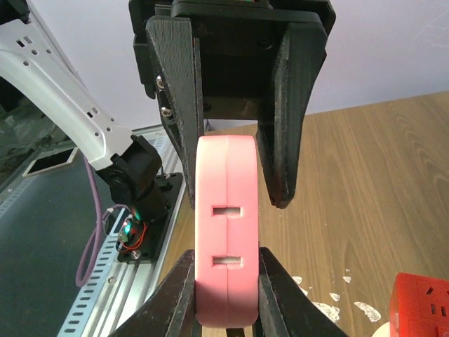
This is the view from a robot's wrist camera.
<question>In the camera's view, which way would the pink round socket at x=226, y=205 need to slide to line up with the red cube adapter at x=419, y=298: right or left? Return JSON.</question>
<answer>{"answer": "right"}</answer>
<question>A robot ignoring depth compares the image sizes of the pink round socket at x=226, y=205 and the red cube adapter at x=419, y=298. Would it underestimate or overestimate the true size of the red cube adapter at x=419, y=298 relative to the pink round socket at x=226, y=205? Return JSON.</question>
<answer>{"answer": "underestimate"}</answer>
<question>A helper must lay a rope straight from the camera to one object. Which requires the longest rope, the pink round socket at x=226, y=205 or the red cube adapter at x=419, y=298? Return JSON.</question>
<answer>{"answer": "the red cube adapter"}</answer>
<question>If the screen darkens row by row starting at the bottom, which of the red cube adapter at x=419, y=298 or the pink round socket at x=226, y=205 goes dark first? Return JSON.</question>
<answer>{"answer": "the red cube adapter"}</answer>
<question>If the image were flipped top-to-bottom, would the pink round socket at x=226, y=205 lie to the right or left of the red cube adapter at x=419, y=298? Return JSON.</question>
<answer>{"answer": "left"}</answer>
